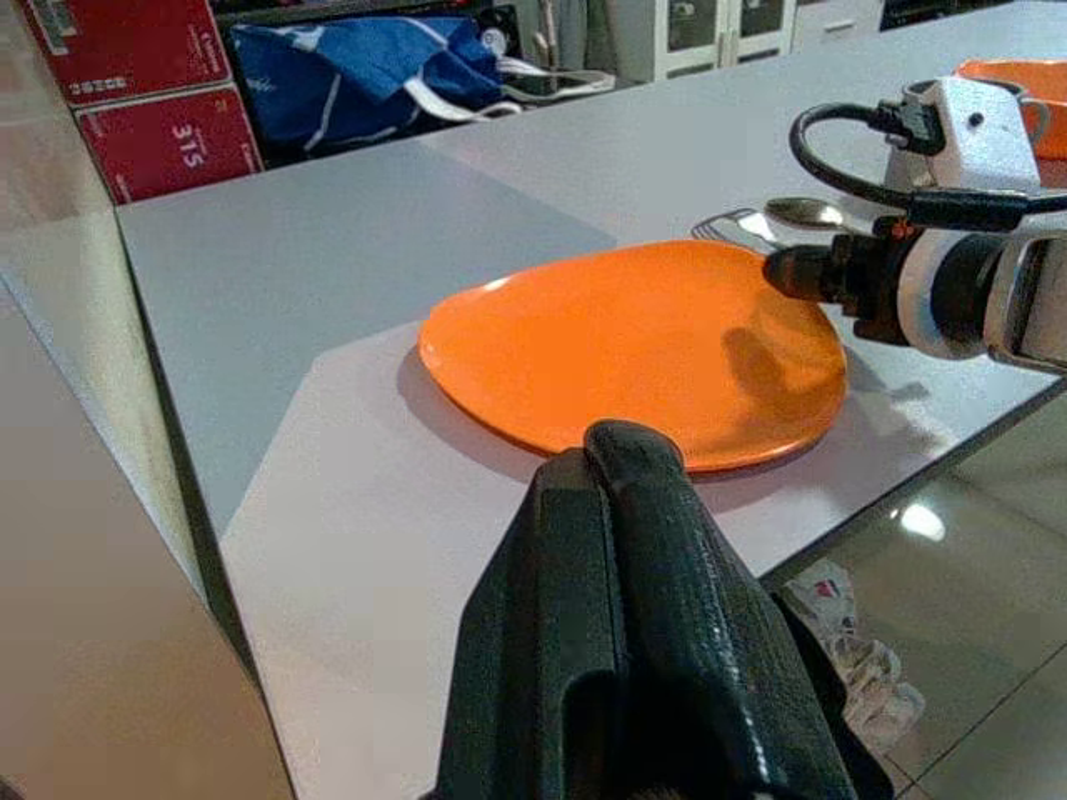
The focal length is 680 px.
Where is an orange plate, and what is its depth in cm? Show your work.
Location: (669, 337)
Endpoints: (422, 356), (842, 356)
Apparent size = 842 − 422 = 420 px
Actual size ≈ 22.3 cm
Depth = focal length × actual size ÷ apparent size = 680 × 22.3 ÷ 420 = 36.1 cm
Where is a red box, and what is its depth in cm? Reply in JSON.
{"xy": [172, 142], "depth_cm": 70.8}
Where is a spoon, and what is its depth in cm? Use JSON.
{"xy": [802, 212], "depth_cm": 52.6}
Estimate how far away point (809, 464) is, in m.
0.300
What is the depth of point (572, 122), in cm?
82.2
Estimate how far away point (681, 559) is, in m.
0.066
